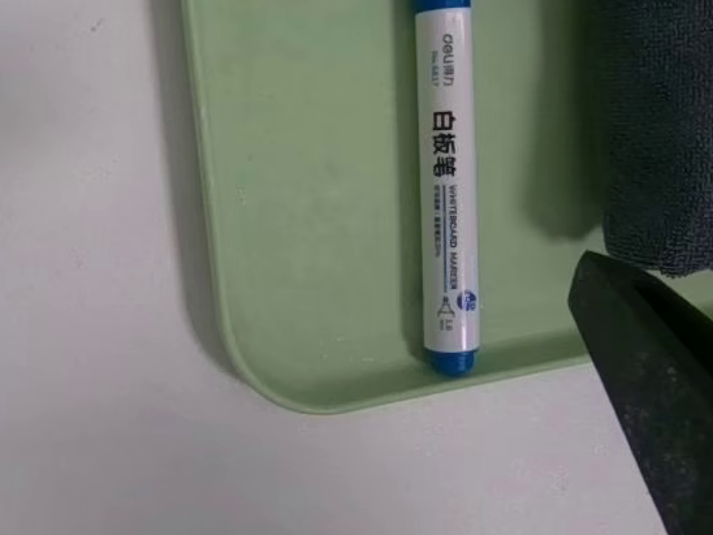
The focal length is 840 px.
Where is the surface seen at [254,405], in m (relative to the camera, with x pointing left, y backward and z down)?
(0.032, -0.254, 0.042)

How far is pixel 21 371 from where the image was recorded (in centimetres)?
22.3

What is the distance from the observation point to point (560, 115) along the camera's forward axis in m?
0.282

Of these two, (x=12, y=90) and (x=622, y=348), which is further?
(x=12, y=90)

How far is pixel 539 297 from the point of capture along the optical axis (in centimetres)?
28.9

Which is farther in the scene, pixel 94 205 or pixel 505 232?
pixel 505 232

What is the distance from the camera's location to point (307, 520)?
0.267 meters

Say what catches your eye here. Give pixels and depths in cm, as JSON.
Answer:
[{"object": "marker", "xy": [445, 156], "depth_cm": 25.2}]

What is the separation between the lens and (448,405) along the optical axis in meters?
0.283

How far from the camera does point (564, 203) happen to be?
0.288 m

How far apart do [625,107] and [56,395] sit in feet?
0.600

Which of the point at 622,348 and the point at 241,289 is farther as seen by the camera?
the point at 241,289

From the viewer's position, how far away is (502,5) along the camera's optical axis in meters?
0.269

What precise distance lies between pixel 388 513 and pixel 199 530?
2.52 inches

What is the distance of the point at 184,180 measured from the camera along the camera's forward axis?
237 millimetres

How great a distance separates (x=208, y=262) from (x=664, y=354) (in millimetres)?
157

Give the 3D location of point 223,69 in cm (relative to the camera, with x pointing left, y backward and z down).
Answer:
(3.8, -23.5, -5.5)

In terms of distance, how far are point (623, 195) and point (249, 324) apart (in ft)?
0.379
